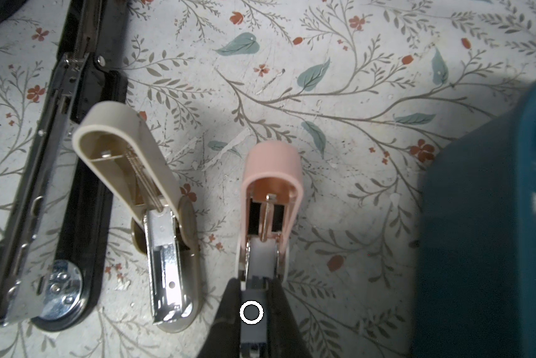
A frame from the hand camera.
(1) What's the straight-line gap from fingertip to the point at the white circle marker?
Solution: I estimate 1.9 centimetres.
